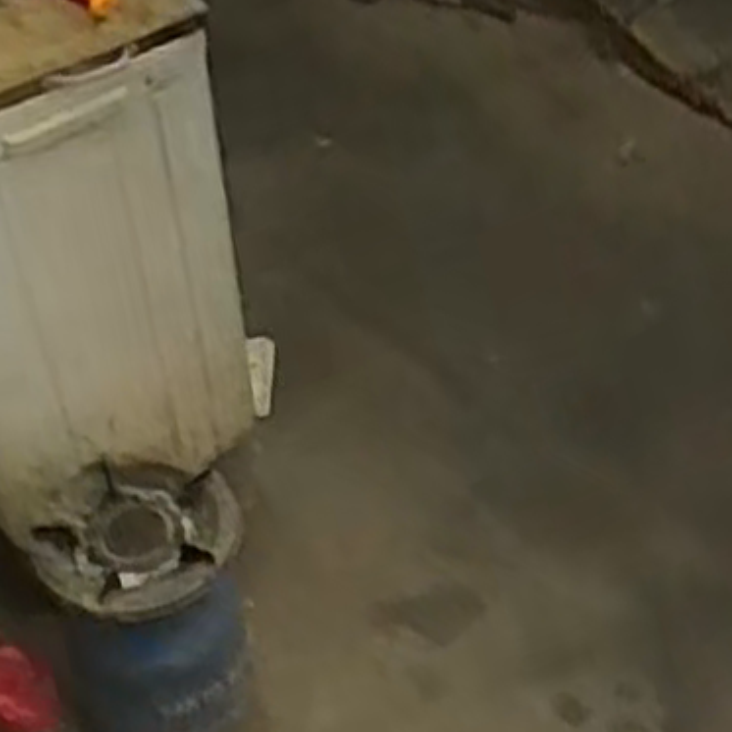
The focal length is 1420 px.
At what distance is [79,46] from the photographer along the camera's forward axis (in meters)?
1.368

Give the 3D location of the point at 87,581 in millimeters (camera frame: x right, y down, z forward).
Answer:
(-281, 217, 1408)

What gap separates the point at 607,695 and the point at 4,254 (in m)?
0.829

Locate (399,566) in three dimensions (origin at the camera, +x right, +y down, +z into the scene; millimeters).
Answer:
(42, 250, 1756)

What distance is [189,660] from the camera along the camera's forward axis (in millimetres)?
1451

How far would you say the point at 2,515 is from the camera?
1552 millimetres

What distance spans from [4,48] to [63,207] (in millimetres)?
156

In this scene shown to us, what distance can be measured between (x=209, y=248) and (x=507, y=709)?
0.626 meters

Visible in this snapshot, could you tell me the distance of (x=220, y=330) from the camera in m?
1.643

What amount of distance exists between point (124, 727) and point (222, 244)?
0.548 metres

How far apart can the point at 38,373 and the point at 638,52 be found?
4.589ft

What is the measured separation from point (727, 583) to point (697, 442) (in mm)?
263

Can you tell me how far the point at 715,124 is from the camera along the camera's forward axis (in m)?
2.527

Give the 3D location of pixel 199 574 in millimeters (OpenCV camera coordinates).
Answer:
(-167, 208, 1400)

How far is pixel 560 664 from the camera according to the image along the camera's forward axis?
164.9 cm

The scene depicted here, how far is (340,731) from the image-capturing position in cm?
160.9

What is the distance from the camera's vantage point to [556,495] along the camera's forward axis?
73.08 inches

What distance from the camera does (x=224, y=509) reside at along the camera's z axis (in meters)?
1.455
